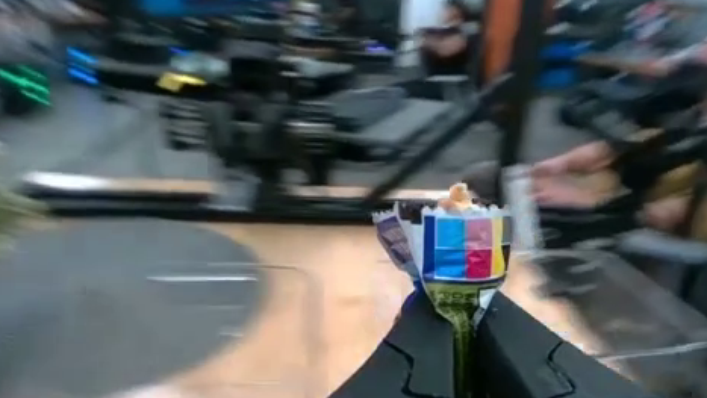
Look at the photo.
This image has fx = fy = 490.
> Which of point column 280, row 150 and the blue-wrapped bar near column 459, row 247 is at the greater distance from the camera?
point column 280, row 150
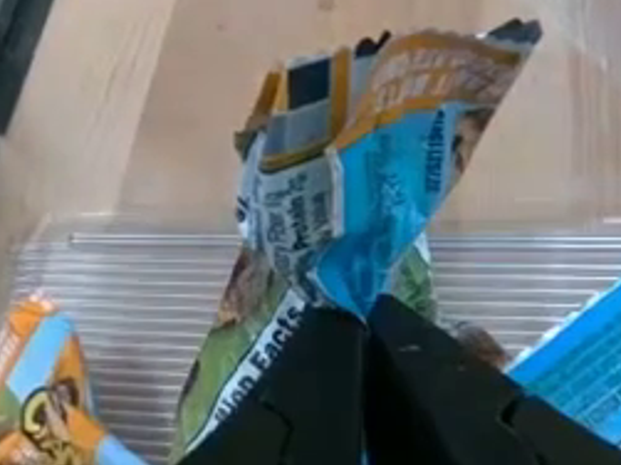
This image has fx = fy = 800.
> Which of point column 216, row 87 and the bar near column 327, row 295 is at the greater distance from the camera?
point column 216, row 87
